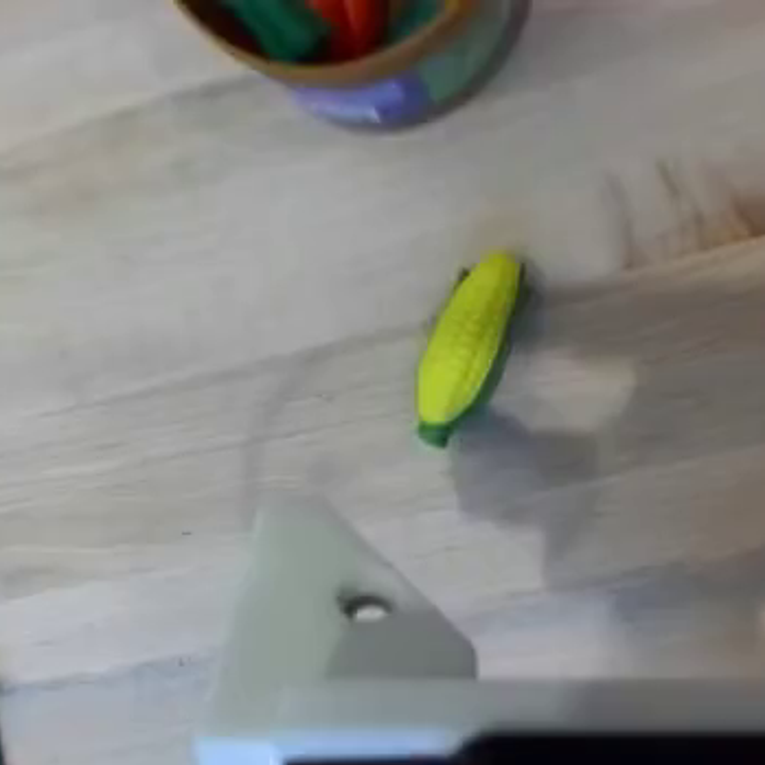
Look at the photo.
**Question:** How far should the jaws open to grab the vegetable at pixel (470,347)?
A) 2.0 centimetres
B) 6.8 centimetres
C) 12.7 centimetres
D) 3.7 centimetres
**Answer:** D) 3.7 centimetres

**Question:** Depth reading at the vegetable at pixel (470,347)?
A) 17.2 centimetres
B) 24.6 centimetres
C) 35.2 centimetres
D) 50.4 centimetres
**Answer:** C) 35.2 centimetres

